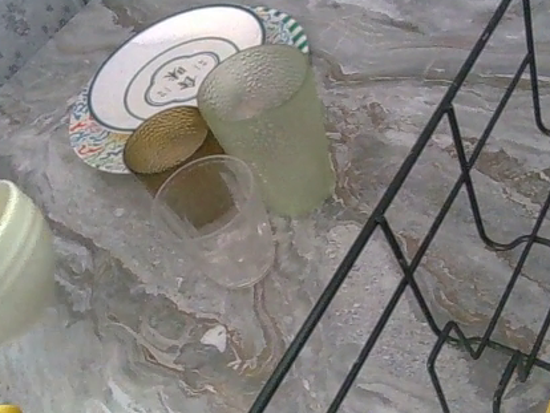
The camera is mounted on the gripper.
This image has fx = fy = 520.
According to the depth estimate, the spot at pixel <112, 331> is 0.40 m from the camera.
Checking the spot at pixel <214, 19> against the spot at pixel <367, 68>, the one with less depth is the spot at pixel <367, 68>.
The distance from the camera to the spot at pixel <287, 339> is 0.35 m.
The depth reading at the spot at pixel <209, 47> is 0.57 m.
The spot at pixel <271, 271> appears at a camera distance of 0.39 m.
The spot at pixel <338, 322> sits 0.34 m from the camera.
